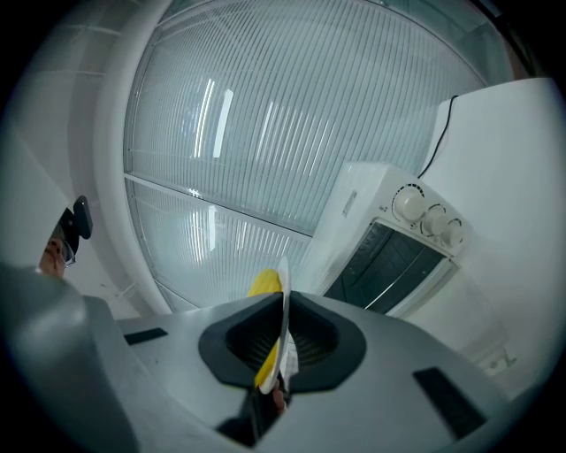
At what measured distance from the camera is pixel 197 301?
3.135 ft

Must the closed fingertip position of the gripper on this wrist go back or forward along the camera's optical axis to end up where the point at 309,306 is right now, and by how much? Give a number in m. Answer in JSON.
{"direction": "back", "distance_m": 0.028}

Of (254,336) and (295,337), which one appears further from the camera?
(295,337)

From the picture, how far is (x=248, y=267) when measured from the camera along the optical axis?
641 mm

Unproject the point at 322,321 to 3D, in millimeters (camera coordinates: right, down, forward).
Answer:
(21, 55, 65)

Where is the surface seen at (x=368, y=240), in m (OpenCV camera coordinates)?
(0.296, 0.053, 0.429)

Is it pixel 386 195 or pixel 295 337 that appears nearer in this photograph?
pixel 295 337

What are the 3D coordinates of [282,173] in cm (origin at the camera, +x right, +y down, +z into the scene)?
(-0.9, -17.5, 43.6)

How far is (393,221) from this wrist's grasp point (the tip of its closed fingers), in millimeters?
171

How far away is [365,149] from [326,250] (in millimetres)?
351

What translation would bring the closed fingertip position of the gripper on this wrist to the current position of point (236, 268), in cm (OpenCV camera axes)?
(-24.8, 17.4, 55.4)

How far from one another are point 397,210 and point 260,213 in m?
0.440

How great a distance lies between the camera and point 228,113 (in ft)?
1.207

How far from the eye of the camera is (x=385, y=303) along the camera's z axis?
284 mm

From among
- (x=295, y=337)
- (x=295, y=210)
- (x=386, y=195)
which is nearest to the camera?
(x=295, y=337)

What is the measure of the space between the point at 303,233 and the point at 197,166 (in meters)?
0.515

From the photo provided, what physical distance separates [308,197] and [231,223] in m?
0.338

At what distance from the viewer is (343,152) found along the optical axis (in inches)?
14.69

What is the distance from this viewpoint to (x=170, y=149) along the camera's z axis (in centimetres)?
45.3

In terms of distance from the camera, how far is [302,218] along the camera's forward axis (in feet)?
1.601

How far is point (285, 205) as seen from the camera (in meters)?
0.481

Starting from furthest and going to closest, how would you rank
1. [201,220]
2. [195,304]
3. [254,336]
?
[195,304]
[201,220]
[254,336]

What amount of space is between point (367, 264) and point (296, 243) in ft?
0.938

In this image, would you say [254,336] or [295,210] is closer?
[254,336]

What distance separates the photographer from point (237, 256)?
0.622m

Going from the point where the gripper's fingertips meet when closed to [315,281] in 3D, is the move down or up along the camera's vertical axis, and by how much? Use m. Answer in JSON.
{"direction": "down", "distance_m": 0.065}

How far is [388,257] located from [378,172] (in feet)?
1.065
